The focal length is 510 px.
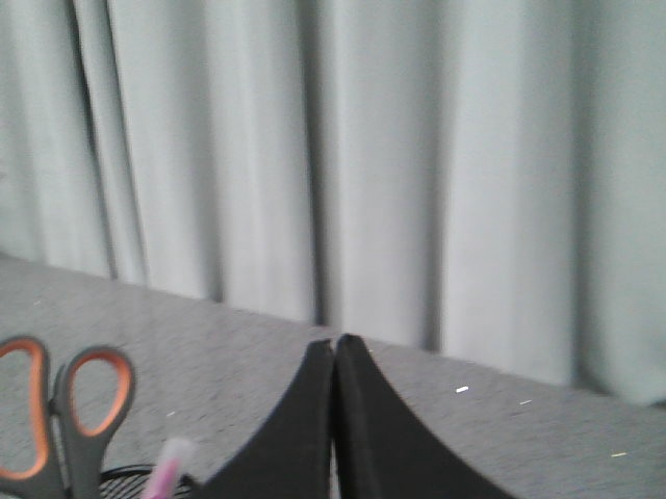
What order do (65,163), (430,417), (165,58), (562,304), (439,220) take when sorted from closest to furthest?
(430,417)
(562,304)
(439,220)
(165,58)
(65,163)

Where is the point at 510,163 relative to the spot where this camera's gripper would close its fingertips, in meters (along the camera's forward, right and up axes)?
(0.343, 0.155, 0.099)

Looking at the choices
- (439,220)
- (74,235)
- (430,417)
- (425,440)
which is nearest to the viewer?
(425,440)

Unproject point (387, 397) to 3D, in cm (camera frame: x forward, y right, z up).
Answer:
(8.5, 0.8, -2.6)

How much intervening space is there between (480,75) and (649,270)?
0.781 feet

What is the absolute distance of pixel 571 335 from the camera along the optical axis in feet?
1.65

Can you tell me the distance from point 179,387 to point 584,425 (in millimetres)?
371

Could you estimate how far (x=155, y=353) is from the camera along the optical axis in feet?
1.83

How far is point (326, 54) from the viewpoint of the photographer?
54.5 cm

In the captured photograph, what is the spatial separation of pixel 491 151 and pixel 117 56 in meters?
0.46

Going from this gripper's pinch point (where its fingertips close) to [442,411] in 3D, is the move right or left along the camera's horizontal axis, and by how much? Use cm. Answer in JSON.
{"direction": "right", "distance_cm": 9.5}

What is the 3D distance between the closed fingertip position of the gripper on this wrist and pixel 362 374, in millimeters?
26

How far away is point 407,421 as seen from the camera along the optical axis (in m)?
0.08

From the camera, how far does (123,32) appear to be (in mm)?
608

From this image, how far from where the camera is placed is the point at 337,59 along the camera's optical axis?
1.703ft

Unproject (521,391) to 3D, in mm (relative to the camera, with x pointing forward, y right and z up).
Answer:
(490, 177, -146)

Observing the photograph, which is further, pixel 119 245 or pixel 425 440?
pixel 119 245

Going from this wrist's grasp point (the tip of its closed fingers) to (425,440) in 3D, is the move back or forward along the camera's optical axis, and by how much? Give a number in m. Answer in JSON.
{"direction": "back", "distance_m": 0.045}

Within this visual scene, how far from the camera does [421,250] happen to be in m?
0.55

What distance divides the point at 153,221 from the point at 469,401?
46.1 centimetres

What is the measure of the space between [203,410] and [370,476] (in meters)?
0.44

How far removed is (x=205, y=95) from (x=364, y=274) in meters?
0.30

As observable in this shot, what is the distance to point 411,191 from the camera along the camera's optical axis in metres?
0.53

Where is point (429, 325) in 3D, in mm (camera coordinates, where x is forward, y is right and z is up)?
(574, 104, -98)

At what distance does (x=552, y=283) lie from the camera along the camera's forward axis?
1.588 feet

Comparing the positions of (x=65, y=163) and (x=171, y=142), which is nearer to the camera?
(x=171, y=142)

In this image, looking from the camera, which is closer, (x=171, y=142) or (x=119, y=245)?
(x=171, y=142)
